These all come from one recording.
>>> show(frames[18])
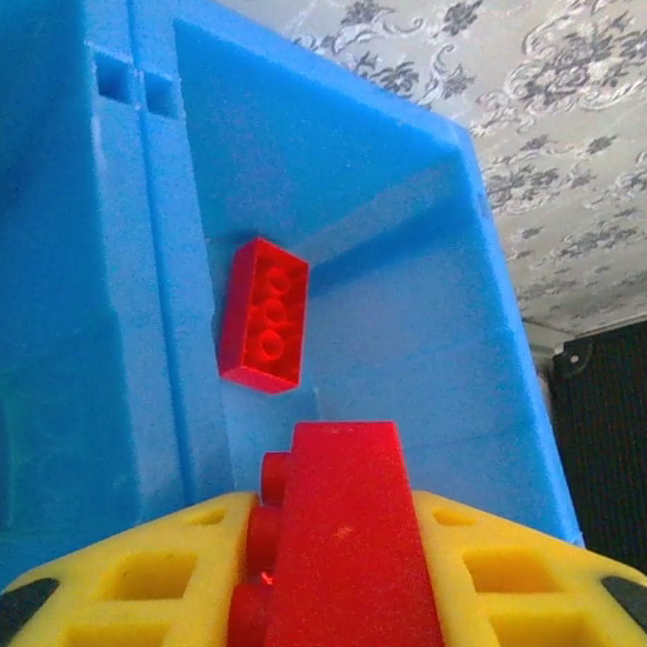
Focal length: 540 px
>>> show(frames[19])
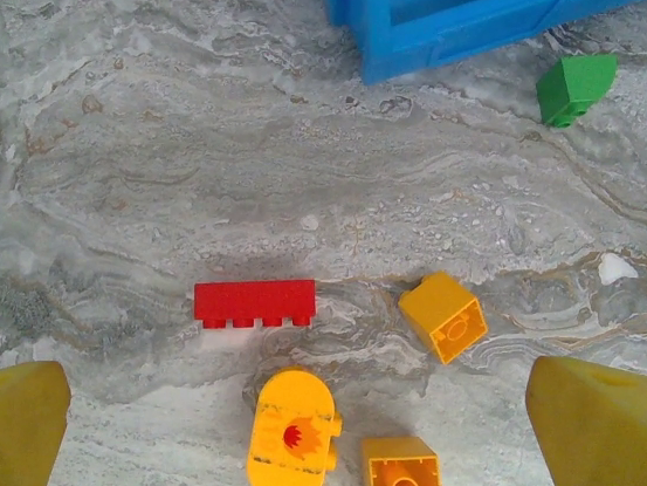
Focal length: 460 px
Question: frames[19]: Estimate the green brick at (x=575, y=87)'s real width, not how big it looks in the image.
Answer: 3.2 centimetres

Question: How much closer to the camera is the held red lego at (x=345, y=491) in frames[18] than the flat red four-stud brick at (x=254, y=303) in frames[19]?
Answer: 16.0 centimetres

